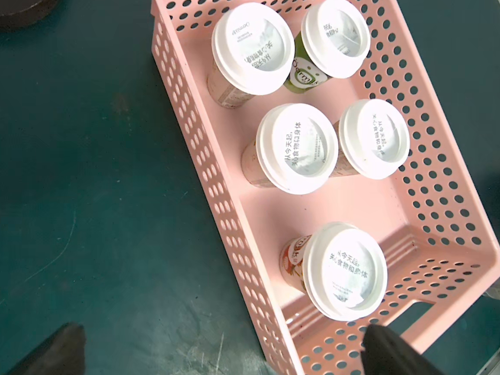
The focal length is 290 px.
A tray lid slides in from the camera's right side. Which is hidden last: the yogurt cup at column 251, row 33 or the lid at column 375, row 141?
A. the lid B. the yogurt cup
B

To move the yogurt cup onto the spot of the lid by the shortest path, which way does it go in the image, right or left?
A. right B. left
A

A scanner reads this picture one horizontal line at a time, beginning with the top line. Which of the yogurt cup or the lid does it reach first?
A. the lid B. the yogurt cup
B

